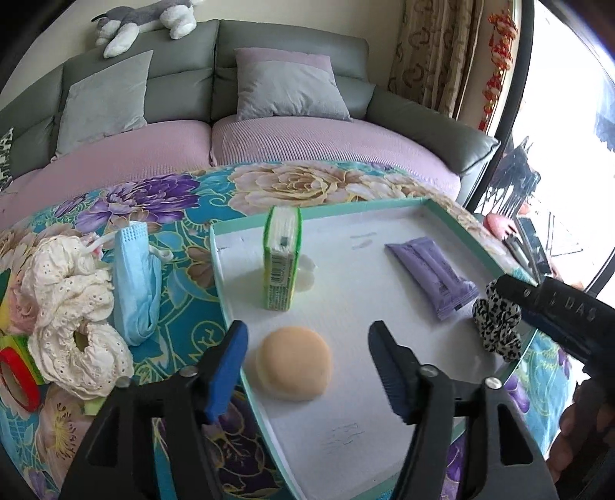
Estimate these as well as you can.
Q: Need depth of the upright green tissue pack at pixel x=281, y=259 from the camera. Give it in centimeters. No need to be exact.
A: 14 cm
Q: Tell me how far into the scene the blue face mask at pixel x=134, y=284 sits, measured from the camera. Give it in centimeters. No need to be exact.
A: 14 cm
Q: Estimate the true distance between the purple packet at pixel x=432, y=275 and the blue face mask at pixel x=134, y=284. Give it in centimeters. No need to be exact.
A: 25 cm
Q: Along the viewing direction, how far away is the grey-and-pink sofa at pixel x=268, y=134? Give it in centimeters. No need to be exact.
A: 52 cm
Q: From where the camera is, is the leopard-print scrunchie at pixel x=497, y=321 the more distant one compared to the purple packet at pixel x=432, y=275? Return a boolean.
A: false
